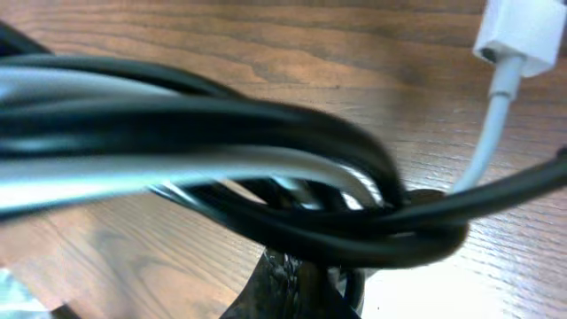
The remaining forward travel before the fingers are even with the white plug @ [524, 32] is 1.8in.
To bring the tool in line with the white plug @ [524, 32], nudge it right.
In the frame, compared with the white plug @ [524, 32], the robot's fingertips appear lower.
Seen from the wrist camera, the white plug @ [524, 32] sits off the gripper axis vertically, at 2.7in up.
